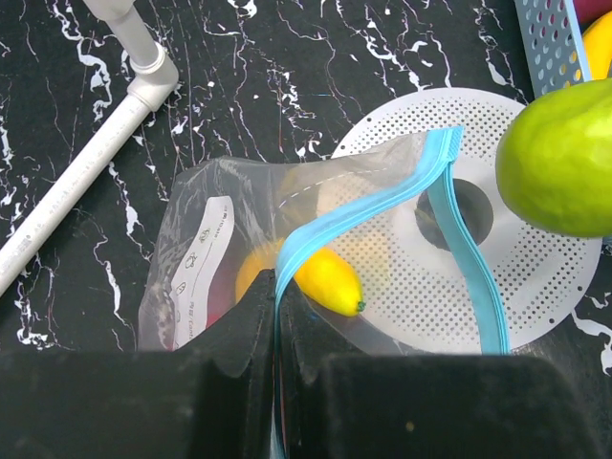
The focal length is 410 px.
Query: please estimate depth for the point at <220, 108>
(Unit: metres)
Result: The depth is 0.403 m.
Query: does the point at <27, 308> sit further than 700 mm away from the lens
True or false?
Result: false
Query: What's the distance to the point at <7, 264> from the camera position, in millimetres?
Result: Depth: 358 mm.
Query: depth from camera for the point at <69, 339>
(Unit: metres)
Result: Its depth is about 0.368 m.
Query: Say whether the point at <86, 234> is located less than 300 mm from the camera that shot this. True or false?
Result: false
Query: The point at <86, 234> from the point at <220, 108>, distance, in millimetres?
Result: I get 179 mm.
